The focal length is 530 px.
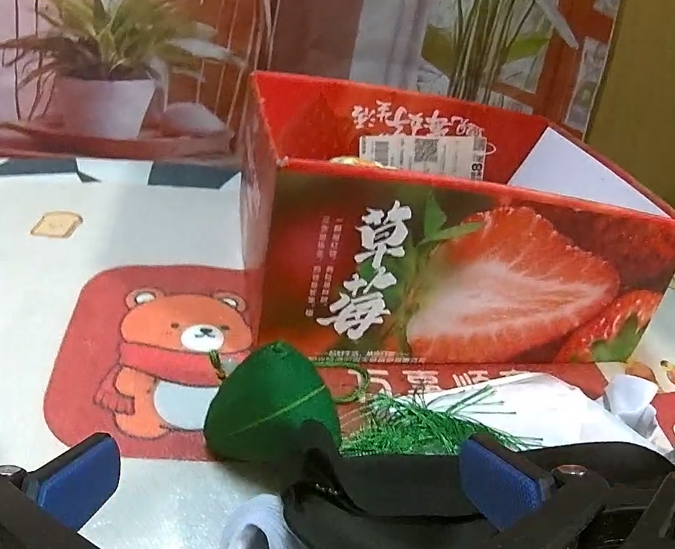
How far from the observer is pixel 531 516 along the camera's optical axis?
7.8 cm

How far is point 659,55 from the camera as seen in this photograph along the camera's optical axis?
65.1 centimetres

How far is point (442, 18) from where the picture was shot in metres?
0.646

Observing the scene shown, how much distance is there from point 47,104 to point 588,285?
2.206 ft

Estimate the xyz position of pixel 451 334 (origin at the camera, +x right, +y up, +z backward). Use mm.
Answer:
(72, -37, -326)

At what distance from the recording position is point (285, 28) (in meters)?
0.628

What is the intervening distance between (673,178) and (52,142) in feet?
3.071

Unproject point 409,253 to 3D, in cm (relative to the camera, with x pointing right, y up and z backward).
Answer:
(3.9, 1.2, -28.7)

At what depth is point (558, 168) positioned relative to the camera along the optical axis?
46.6 centimetres

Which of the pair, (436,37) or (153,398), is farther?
(436,37)

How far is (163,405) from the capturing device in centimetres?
26.9

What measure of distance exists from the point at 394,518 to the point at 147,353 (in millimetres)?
182

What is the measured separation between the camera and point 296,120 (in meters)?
0.454

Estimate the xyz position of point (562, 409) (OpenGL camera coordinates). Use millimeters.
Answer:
(137, -79, -292)

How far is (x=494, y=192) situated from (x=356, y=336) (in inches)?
4.59

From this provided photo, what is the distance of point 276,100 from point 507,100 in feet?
1.384

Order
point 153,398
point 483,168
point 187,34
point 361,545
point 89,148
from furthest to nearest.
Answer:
point 89,148, point 187,34, point 483,168, point 153,398, point 361,545

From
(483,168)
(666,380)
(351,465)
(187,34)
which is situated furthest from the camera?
(187,34)

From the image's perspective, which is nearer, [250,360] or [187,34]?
[250,360]

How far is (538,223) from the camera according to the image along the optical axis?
29.0 centimetres

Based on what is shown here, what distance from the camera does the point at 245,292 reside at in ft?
1.220

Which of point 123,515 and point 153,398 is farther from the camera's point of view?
point 153,398

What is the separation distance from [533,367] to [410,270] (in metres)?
0.136
